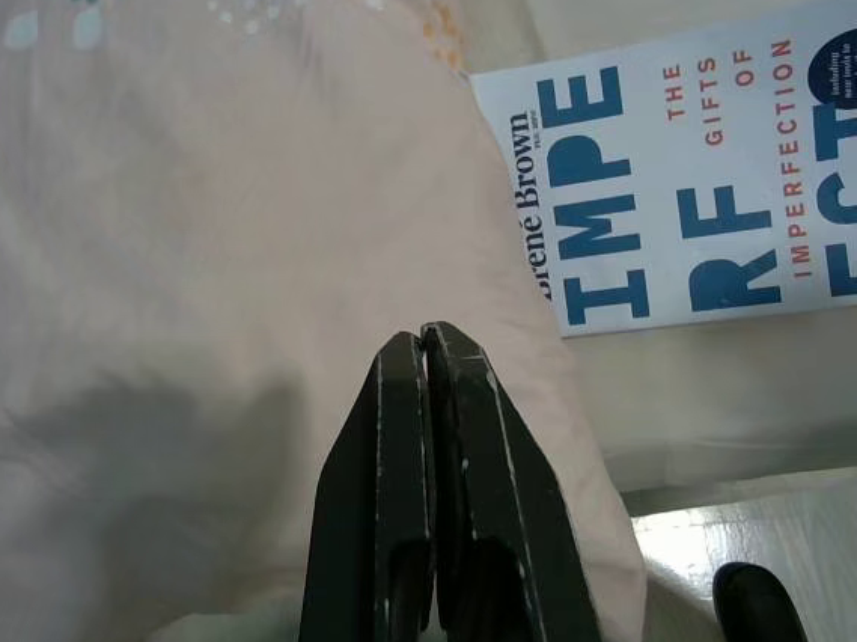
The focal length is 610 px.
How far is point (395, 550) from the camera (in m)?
0.07
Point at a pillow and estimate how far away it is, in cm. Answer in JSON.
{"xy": [193, 302], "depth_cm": 23.4}
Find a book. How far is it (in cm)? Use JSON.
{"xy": [693, 180], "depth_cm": 31.0}
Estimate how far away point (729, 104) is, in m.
0.30
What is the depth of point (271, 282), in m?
0.24
